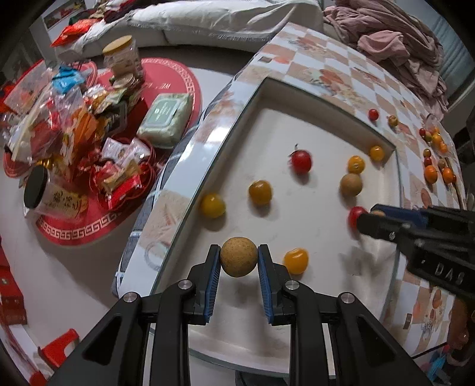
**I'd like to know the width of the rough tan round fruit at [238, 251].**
~0.9 inches.

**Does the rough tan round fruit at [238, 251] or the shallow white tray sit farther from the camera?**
The shallow white tray.

